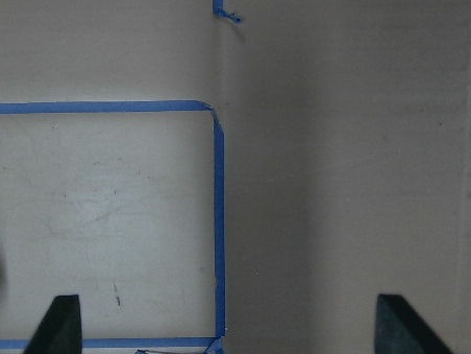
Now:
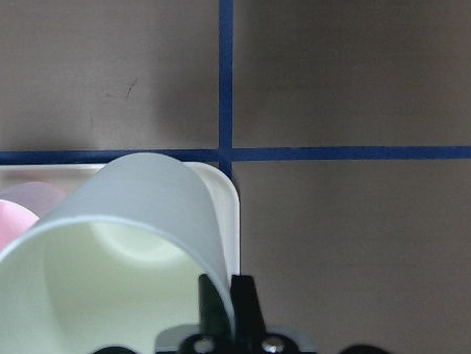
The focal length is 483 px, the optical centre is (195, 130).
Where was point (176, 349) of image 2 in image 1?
on the gripper
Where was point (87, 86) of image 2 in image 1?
out of view
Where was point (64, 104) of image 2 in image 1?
out of view
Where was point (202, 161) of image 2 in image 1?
out of view
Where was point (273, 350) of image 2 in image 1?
on the gripper
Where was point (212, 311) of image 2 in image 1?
on the gripper
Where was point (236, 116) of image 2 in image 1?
out of view
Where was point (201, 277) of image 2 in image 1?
on the gripper
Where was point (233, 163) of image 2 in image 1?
out of view
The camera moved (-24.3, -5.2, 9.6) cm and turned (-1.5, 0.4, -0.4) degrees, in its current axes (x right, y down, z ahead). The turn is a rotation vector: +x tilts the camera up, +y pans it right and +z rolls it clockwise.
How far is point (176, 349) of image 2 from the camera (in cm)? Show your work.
Same point in image 1: it moves with the camera, so can't triangulate
Estimated depth: about 11.8 cm
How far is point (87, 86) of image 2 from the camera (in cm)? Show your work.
Same point in image 1: out of view, so can't triangulate
Estimated depth: about 35.4 cm
